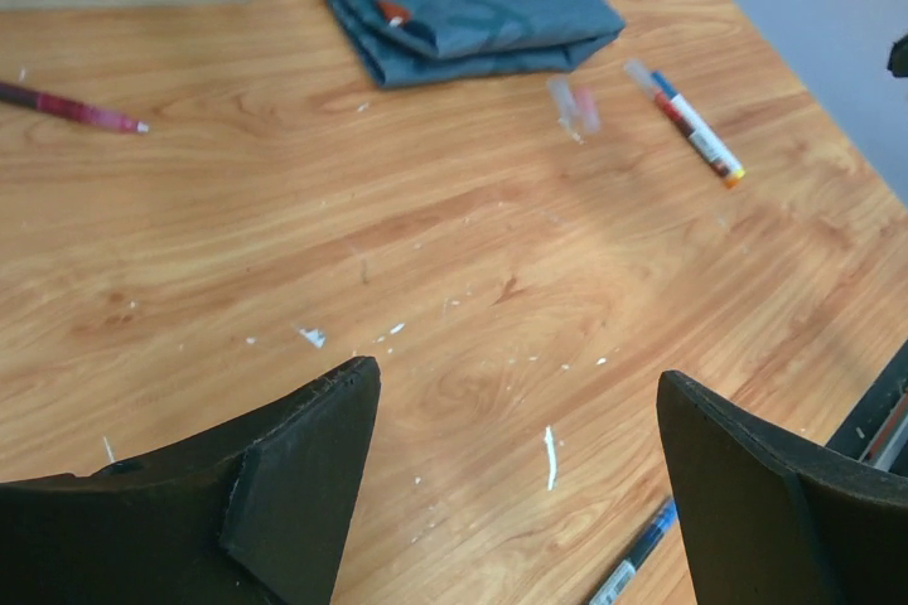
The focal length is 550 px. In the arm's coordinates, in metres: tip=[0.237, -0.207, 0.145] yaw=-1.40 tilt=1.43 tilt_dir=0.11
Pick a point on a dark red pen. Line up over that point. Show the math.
Dark red pen: pixel (24, 97)
Going straight down, the gripper lands at: (409, 482)
Offset right in the image ≈ -0.207 m
Offset up in the image ≈ 0.148 m
Image right, in the arm's axes = (cos(yaw), sin(yaw)) = (cos(-1.40), sin(-1.40)) = (0.170, -0.985)
Image up, in the arm's axes = (-sin(yaw), cos(yaw)) = (0.985, 0.170)
Move = offset right × image right + offset up × image up = -0.207 × (0.170, -0.985) + 0.148 × (0.985, 0.170) = (0.111, 0.229) m
Target = tip + move = (0.237, -0.207) + (0.111, 0.229) = (0.348, 0.022) m
Length of the move = √(0.111² + 0.229²) = 0.254 m
Lined up to begin with (within 0.02 m)? 0.254 ≥ 0.02, so no
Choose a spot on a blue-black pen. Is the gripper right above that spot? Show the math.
Blue-black pen: pixel (652, 535)
Going straight down, the gripper lands at: (409, 482)
Offset right in the image ≈ 0.135 m
Offset up in the image ≈ -0.013 m
Image right, in the arm's axes = (cos(yaw), sin(yaw)) = (cos(-1.40), sin(-1.40)) = (0.170, -0.985)
Image up, in the arm's axes = (-sin(yaw), cos(yaw)) = (0.985, 0.170)
Move = offset right × image right + offset up × image up = 0.135 × (0.170, -0.985) + (-0.013) × (0.985, 0.170) = (0.010, -0.135) m
Target = tip + move = (0.237, -0.207) + (0.010, -0.135) = (0.247, -0.342) m
Length of the move = √(0.010² + (-0.135)²) = 0.135 m
Lined up (within 0.02 m)? 0.135 ≥ 0.02, so no
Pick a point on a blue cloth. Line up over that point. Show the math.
Blue cloth: pixel (425, 40)
Going straight down, the gripper lands at: (409, 482)
Offset right in the image ≈ -0.034 m (as if seen from straight overhead; perspective puts the point's pixel right of the landing spot)
Offset up in the image ≈ 0.249 m
Image right, in the arm's axes = (cos(yaw), sin(yaw)) = (cos(-1.40), sin(-1.40)) = (0.170, -0.985)
Image up, in the arm's axes = (-sin(yaw), cos(yaw)) = (0.985, 0.170)
Move = offset right × image right + offset up × image up = -0.034 × (0.170, -0.985) + 0.249 × (0.985, 0.170) = (0.239, 0.076) m
Target = tip + move = (0.237, -0.207) + (0.239, 0.076) = (0.476, -0.131) m
Length of the move = √(0.239² + 0.076²) = 0.251 m
Lined up to begin with (within 0.02 m)? 0.251 ≥ 0.02, so no
